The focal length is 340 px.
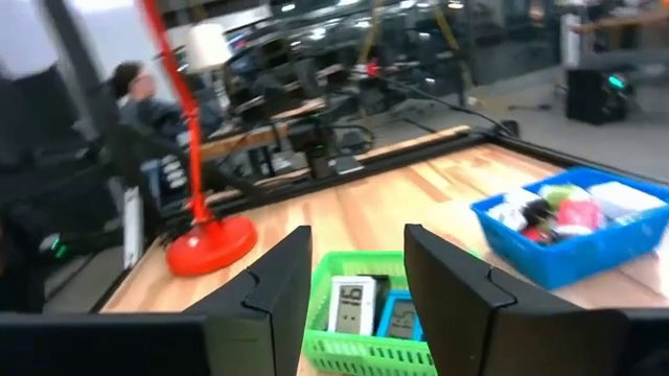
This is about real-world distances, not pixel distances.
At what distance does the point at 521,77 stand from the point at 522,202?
5.079 metres

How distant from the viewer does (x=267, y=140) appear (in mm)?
1650

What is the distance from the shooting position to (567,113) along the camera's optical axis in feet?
10.540

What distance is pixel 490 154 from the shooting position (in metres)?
0.671

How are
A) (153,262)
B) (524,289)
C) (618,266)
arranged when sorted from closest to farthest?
(524,289), (618,266), (153,262)

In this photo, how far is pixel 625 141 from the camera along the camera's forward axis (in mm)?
2487

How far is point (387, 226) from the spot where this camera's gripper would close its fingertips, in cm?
40.3

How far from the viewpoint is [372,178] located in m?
0.707

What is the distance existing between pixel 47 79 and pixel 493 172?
13.197 ft

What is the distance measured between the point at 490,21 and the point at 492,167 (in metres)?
4.747

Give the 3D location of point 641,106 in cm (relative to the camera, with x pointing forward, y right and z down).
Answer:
(287.0, 262.3, -66.9)

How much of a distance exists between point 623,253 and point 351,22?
4.370 metres

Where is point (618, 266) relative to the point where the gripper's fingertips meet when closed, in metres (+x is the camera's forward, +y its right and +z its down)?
(0.210, 0.260, 0.060)

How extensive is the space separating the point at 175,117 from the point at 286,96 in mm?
1552

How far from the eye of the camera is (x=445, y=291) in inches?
2.96

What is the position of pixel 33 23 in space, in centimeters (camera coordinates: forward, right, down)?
(328.3, -290.6, -156.5)

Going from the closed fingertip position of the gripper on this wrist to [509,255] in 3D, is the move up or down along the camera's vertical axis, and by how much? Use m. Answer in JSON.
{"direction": "down", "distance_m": 0.053}

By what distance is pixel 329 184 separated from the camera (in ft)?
2.327

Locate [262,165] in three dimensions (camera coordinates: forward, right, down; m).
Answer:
(2.984, -0.614, -0.167)

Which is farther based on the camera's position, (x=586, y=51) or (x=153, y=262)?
(x=586, y=51)

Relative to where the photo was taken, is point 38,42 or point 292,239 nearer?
point 292,239

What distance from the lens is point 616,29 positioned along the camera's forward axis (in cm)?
307.9

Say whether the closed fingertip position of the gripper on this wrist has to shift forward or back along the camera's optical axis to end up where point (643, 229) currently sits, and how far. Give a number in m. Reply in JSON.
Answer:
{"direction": "forward", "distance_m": 0.191}

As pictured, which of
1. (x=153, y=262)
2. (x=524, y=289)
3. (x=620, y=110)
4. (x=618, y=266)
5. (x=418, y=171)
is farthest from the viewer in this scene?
(x=620, y=110)

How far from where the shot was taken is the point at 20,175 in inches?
26.92
